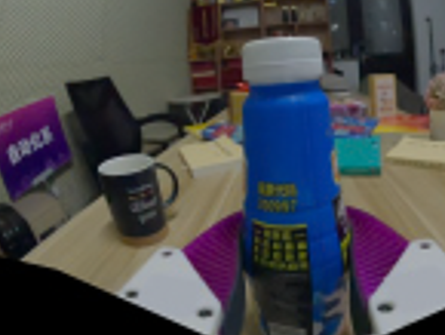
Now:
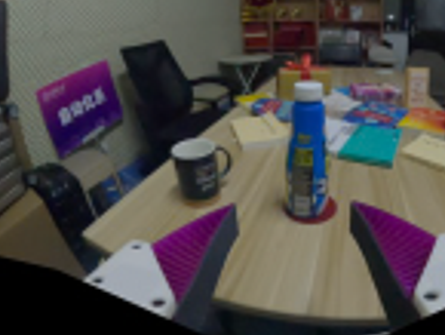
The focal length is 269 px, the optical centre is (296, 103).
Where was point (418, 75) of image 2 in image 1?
[384, 82]
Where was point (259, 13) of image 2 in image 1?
[206, 51]
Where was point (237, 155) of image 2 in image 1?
[188, 182]
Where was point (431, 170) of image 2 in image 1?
[427, 170]
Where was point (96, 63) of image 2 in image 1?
[43, 98]
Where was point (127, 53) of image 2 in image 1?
[72, 88]
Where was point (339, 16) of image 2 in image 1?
hidden
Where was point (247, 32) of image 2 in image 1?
[194, 72]
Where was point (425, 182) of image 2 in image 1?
[426, 183]
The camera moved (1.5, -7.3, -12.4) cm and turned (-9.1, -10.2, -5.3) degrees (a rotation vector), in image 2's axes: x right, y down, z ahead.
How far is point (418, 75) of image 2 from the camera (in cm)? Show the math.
Match in image 1: (384, 82)
Lens distortion: too large to triangulate
Depth by eye ≈ 98.0 cm
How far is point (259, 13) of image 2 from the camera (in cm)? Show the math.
Match in image 1: (206, 51)
Lens distortion: too large to triangulate
Depth by eye ≈ 323.1 cm
